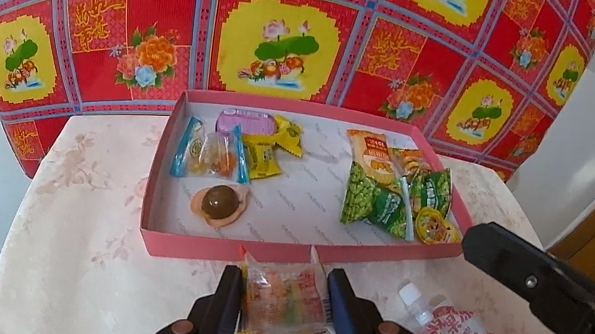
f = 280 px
**Question:** check: width of the brown round sweet < 0.015 m? Reply YES or NO.
**Answer:** NO

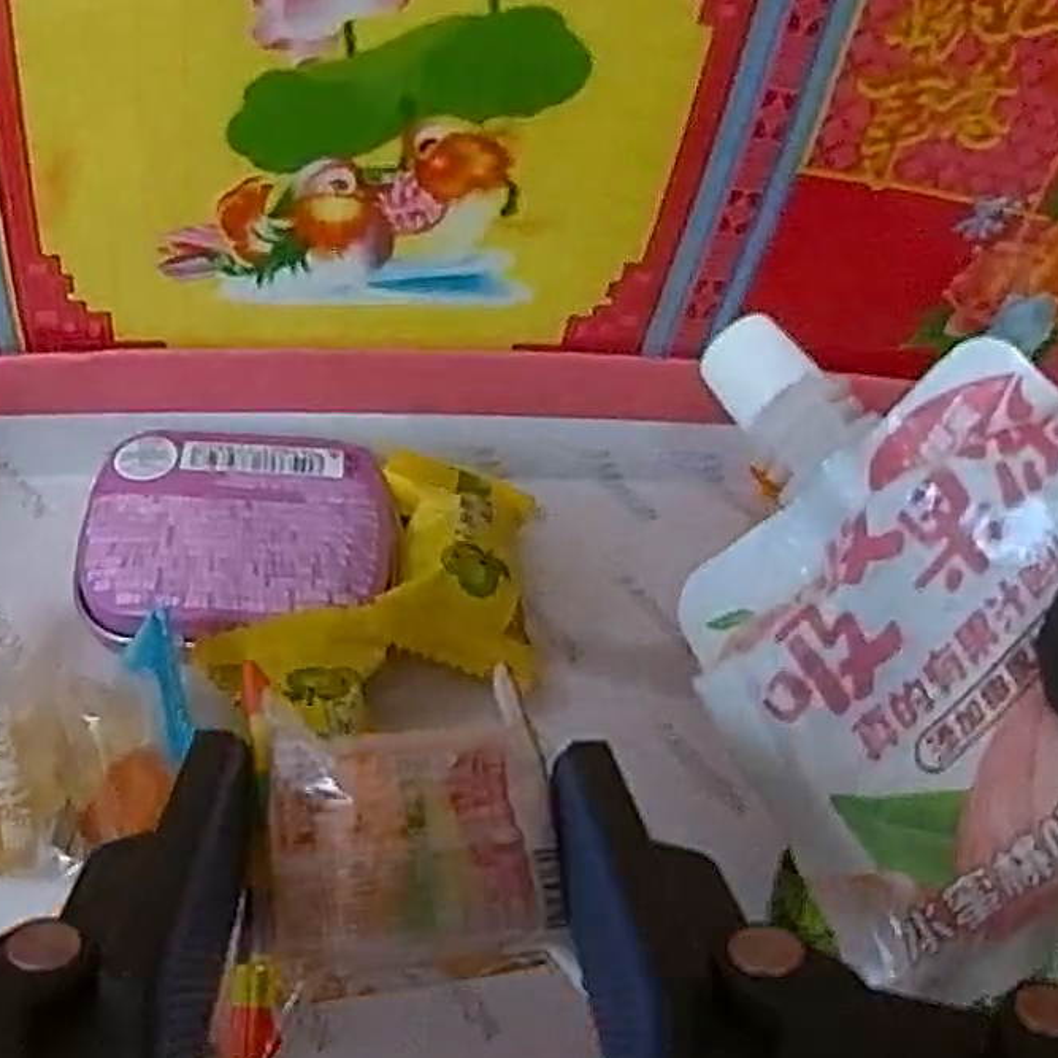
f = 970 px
**Question:** check: width of the purple tin < 0.1 m? Reply YES or NO.
**Answer:** YES

